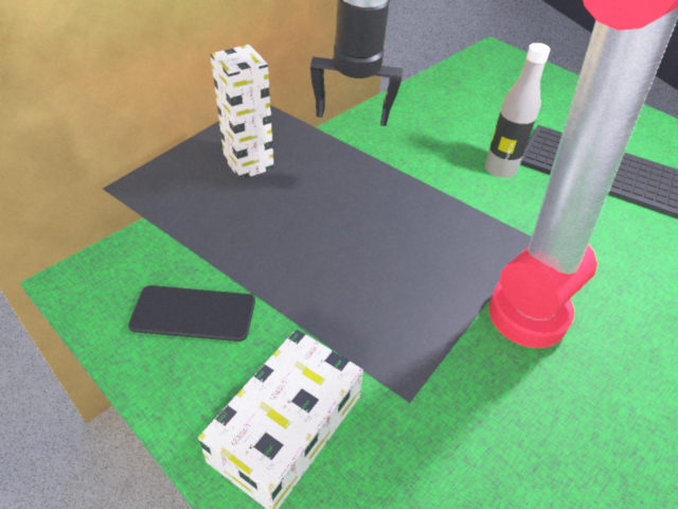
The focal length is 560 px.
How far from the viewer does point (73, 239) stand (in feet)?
4.06

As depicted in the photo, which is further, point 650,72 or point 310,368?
point 310,368

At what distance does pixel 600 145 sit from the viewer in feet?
1.81

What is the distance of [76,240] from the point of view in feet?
4.08

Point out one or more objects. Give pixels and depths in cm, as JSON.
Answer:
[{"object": "bottle", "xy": [517, 117], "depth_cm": 91.0}, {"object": "phone", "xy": [193, 313], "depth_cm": 76.0}, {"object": "box", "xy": [282, 419], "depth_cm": 59.8}]

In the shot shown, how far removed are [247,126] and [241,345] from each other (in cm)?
36.4

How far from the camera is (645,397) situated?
71.2cm

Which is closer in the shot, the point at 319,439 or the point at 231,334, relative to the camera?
the point at 319,439

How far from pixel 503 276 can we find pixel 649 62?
1.010 ft

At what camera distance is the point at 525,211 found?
3.093ft

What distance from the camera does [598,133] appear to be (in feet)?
1.79

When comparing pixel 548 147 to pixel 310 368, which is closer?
pixel 310 368

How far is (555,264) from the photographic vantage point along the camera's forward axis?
669 millimetres

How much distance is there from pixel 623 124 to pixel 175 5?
2.960 ft

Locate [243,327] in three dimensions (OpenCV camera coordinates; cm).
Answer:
(-12.9, 9.8, 74.8)

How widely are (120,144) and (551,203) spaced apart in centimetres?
92.0

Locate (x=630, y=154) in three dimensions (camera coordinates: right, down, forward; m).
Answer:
(0.548, -0.188, 1.043)

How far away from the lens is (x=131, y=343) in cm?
73.3
